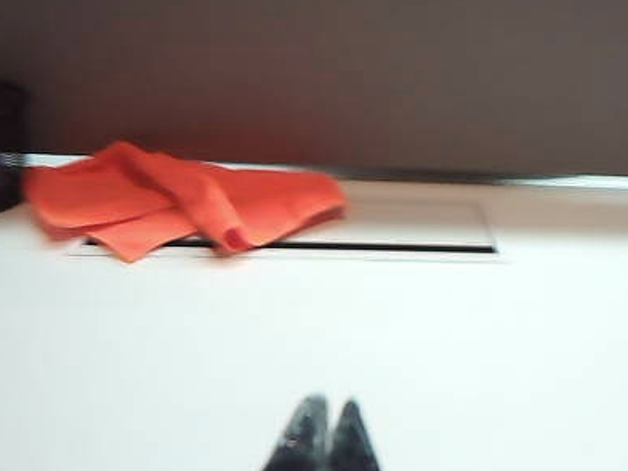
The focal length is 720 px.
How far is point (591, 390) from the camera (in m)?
0.54
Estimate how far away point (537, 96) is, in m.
0.79
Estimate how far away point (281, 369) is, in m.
0.53
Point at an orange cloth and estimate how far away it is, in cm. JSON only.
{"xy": [135, 199], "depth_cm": 71.2}
